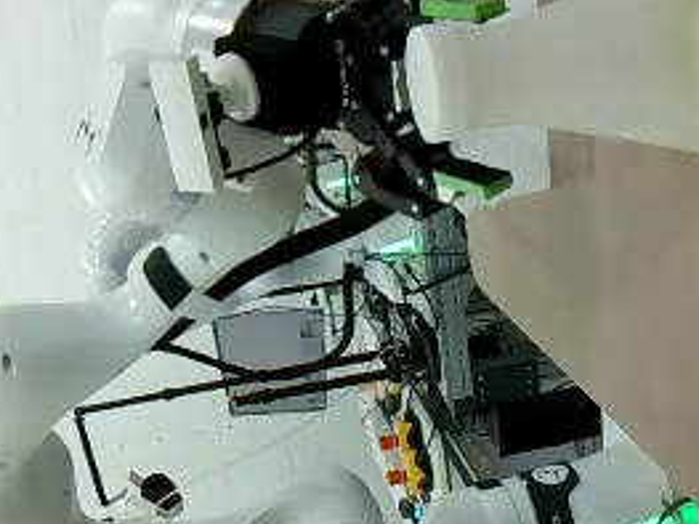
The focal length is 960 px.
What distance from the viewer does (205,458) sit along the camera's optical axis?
397.3 cm

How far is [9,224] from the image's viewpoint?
13.928 feet

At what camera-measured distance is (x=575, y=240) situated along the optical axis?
734mm

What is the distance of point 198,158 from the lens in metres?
0.508

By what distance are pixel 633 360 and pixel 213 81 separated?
343 millimetres

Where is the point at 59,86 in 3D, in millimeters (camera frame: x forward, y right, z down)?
(4141, -1290, -796)

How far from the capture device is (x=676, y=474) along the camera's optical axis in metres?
0.602

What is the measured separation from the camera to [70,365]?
2.426 ft

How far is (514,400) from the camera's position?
7.547ft

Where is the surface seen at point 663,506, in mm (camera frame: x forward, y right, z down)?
(892, 309, 237)

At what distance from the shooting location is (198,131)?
499mm

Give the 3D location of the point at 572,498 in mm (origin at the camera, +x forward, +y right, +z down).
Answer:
(901, 218, 228)

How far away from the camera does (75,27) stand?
13.417 feet

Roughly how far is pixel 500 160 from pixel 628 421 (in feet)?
0.736
